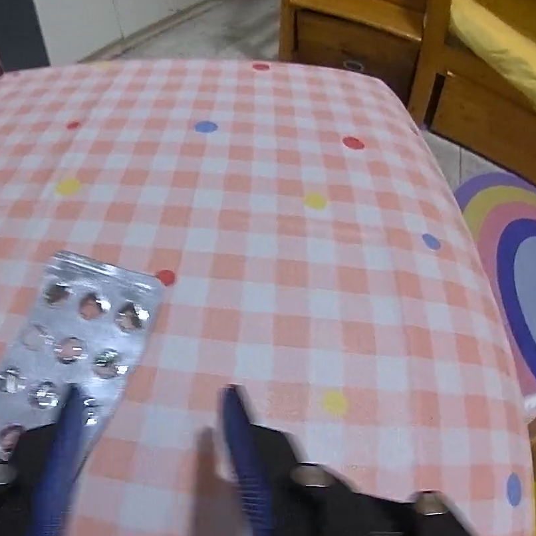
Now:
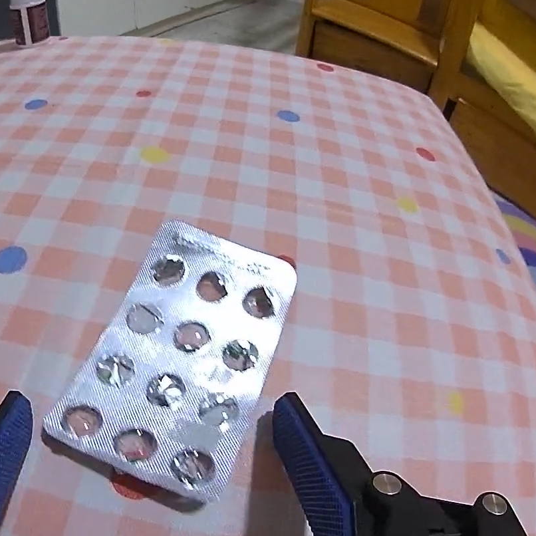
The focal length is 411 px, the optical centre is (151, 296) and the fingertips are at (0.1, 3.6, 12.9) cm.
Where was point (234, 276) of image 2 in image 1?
[111, 295]
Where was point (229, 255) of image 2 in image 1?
[110, 276]
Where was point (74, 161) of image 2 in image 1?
[2, 201]
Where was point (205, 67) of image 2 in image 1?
[136, 88]
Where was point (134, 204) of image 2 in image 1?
[43, 236]
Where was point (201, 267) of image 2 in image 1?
[84, 289]
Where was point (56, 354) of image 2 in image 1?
out of view
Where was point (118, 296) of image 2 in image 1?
[19, 319]
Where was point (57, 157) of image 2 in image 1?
out of view
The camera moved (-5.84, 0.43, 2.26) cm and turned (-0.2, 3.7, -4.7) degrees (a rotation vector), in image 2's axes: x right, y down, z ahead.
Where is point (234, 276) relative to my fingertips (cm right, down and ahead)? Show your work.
Match in image 1: (111, 295)
Lens distortion: small
Corrected for the turn = (111, 295) rotated by (0.2, -3.7, 4.7) degrees = (84, 289)
Parallax in x = 84 - 234 = -150 px
Pixels from centre = 84 - 151 = -67 px
Depth = (focal length · move right - pixels from centre · move ahead) / parallax = (411 · (-5.84) - (-67) · 2.26) / (-150) = (-2400.24 - (-151.42)) / (-150) = -2248.82 / (-150) = 15.0 cm
Right of the camera = (x - centre x) · depth / focal length = (234 - 151) · 15.0 / 411 = 3.0 cm
Down from the camera = (y - centre y) · depth / focal length = (276 - 296) · 15.0 / 411 = -0.7 cm
Offset = (right, down, depth) - fingertips = (3.0, -0.7, 15.0) - (0.1, 3.6, 12.9) = (2.9, -4.3, 2.1) cm
If I closed now, would that point be between the fingertips? no
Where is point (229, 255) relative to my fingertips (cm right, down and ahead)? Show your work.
Match in image 1: (110, 276)
Lens distortion: small
Corrected for the turn = (110, 276) rotated by (0.2, -3.7, 4.7) degrees = (85, 270)
Parallax in x = 85 - 229 = -144 px
Pixels from centre = 85 - 151 = -66 px
Depth = (focal length · move right - pixels from centre · move ahead) / parallax = (411 · (-5.84) - (-66) · 2.26) / (-144) = (-2400.24 - (-149.16)) / (-144) = -2251.08 / (-144) = 15.6 cm
Right of the camera = (x - centre x) · depth / focal length = (229 - 151) · 15.6 / 411 = 3.0 cm
Down from the camera = (y - centre y) · depth / focal length = (255 - 296) · 15.6 / 411 = -1.6 cm
Offset = (right, down, depth) - fingertips = (3.0, -1.6, 15.6) - (0.1, 3.6, 12.9) = (2.9, -5.2, 2.7) cm
If I closed now, would that point be between the fingertips? no
